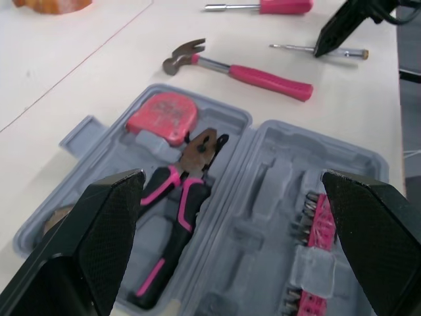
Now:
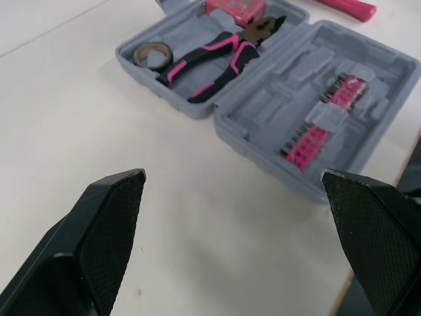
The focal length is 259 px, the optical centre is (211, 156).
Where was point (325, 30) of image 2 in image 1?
[273, 131]
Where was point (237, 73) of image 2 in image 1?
[191, 231]
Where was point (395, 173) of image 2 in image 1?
out of view
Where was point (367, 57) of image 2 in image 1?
[327, 158]
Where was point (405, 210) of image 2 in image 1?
on the gripper
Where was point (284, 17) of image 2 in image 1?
[227, 135]
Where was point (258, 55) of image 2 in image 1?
[208, 192]
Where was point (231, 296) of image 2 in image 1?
out of view
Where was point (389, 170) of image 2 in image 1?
out of view
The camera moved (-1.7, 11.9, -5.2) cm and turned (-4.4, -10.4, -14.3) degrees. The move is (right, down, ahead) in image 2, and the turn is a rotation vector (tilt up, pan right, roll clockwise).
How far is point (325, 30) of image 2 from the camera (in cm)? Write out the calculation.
Match in image 1: (273, 131)
Lens distortion: small
With the camera's turn undone = (273, 131) rotated by (4.4, 10.4, 14.3) degrees = (333, 132)
Disparity in y = 132 - 30 = 102 px
Pixels from centre = 132 - 156 = -24 px
Depth = (focal length × move down - pixels from centre × move ahead) / disparity = (259 × 11.9 - (-24) × (-5.2)) / 102 = (3082.1 - 124.8) / 102 = 2957.3 / 102 = 29.0 cm
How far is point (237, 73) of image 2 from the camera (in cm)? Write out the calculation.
Match in image 1: (191, 231)
Lens distortion: small
With the camera's turn undone = (191, 231) rotated by (4.4, 10.4, 14.3) degrees = (222, 209)
Disparity in y = 209 - 73 = 136 px
Pixels from centre = 209 - 156 = 53 px
Depth = (focal length × move down - pixels from centre × move ahead) / disparity = (259 × 11.9 - 53 × (-5.2)) / 136 = (3082.1 - (-275.6)) / 136 = 3357.7 / 136 = 24.7 cm
